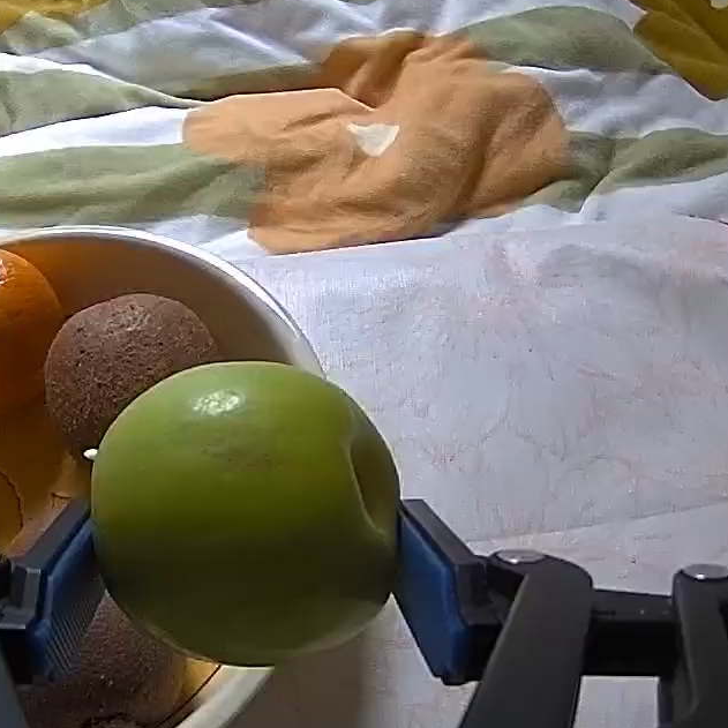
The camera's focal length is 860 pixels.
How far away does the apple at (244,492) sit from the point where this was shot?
Around 11.2 cm.

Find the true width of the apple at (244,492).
Around 4.4 cm.

